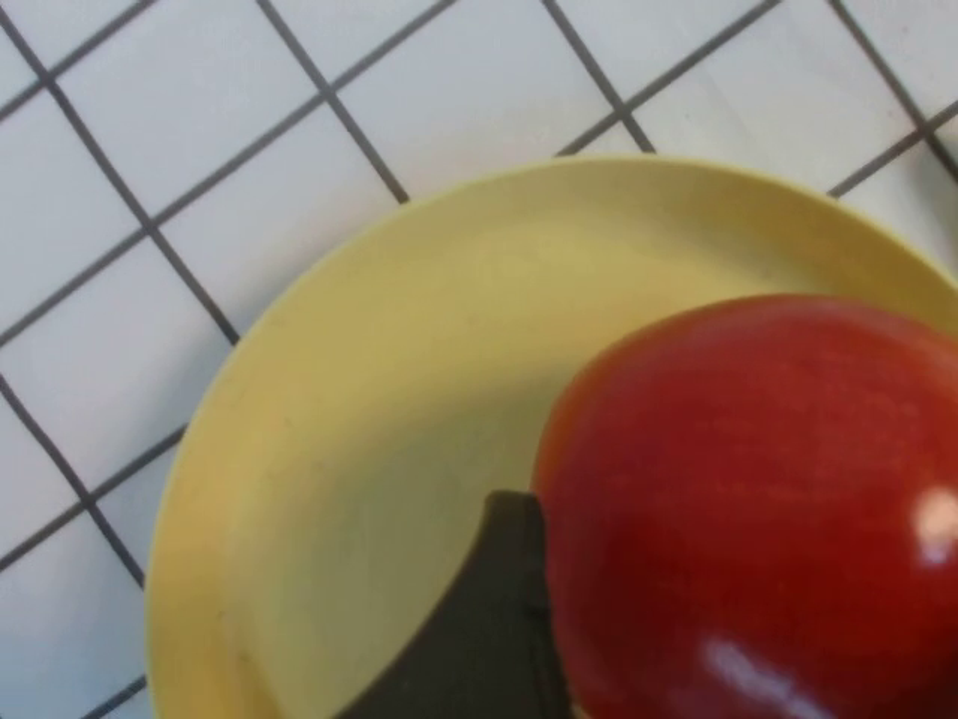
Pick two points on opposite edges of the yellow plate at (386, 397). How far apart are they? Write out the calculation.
Actual size ≈ 15.8 cm
Opposite edges: (146, 598), (804, 193)
Size in the image = √((804 - 146)² + (598 - 193)²) = 773 px
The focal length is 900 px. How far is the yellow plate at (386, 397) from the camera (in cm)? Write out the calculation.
Distance from the camera = focal length × actual size / size in the image = 900 × 15.8 / 773 = 18.4 cm
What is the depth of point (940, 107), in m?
0.189
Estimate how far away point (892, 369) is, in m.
0.104
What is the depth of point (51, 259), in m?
0.207
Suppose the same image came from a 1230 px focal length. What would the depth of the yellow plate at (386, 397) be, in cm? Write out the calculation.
Distance from the camera = focal length × actual size / size in the image = 1230 × 15.8 / 773 = 25.1 cm
